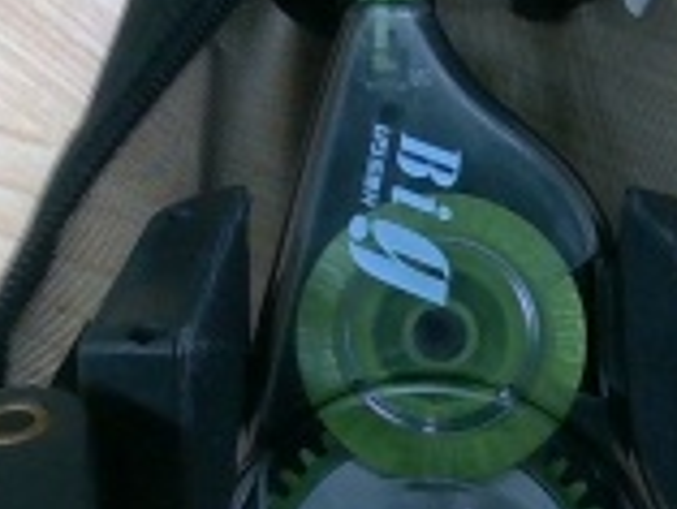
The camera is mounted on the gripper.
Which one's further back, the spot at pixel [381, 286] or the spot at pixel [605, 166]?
The spot at pixel [605, 166]

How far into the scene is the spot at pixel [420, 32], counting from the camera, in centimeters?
Approx. 10.6 centimeters

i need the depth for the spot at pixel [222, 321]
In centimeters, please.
Approx. 8.3 centimeters

